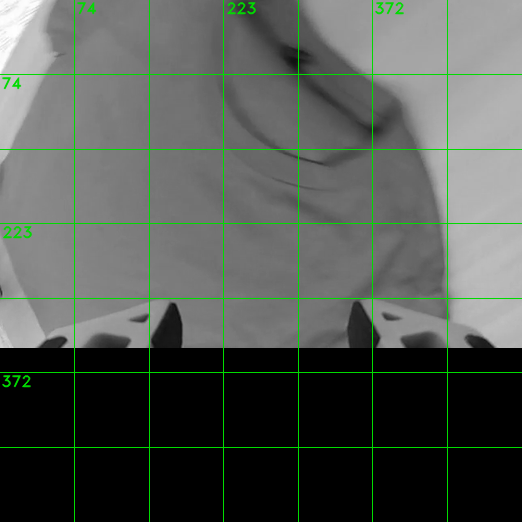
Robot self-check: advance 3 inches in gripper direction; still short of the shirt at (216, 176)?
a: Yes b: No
a: Yes
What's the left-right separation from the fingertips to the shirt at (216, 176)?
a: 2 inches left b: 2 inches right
a: 2 inches left
